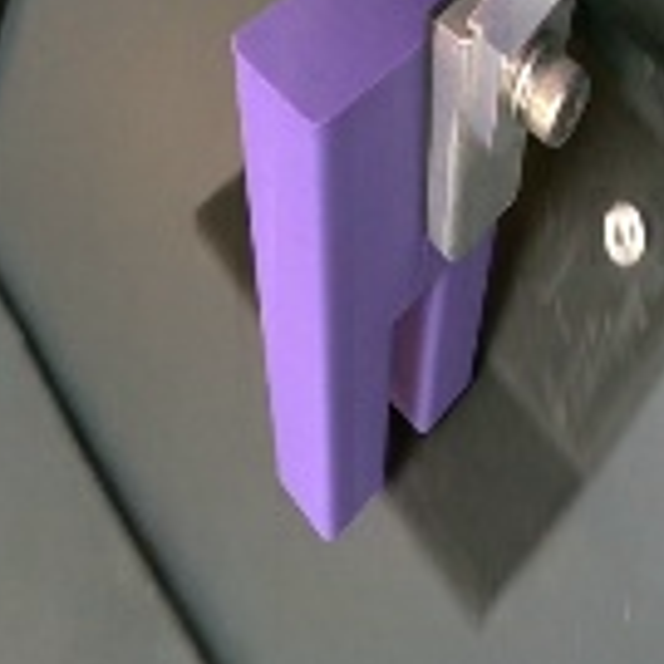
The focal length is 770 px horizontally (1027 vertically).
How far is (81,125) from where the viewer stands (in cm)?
31.5

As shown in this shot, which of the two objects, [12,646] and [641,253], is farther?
[12,646]

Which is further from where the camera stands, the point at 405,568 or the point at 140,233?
the point at 140,233

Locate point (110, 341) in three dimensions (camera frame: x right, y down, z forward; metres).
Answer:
(-0.090, 0.003, 0.319)

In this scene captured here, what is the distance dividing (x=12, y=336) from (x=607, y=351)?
0.859 ft

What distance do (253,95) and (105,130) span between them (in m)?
0.205

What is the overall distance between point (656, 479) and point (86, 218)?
0.232 metres

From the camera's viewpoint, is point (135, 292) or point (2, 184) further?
point (2, 184)

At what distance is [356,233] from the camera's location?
0.421 ft

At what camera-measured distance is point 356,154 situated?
11.8 centimetres

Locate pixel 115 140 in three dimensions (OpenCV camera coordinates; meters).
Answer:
(-0.084, -0.056, 0.304)

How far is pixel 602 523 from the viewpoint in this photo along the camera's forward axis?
20.4 cm

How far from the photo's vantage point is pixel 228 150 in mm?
269

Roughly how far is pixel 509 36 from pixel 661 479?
120 mm

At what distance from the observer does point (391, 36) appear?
11.7 cm

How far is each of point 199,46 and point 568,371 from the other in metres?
0.155

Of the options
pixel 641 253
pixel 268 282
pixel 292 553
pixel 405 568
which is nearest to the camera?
pixel 268 282

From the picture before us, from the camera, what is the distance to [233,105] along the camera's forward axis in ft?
0.870

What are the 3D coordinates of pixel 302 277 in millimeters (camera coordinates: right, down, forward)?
(-5, -7, 135)

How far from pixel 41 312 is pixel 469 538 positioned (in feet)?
0.744

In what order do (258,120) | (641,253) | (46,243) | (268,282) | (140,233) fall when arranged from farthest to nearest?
(46,243), (140,233), (641,253), (268,282), (258,120)

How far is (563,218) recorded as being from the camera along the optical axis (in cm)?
19.4

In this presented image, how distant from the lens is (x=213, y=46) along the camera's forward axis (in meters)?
0.268
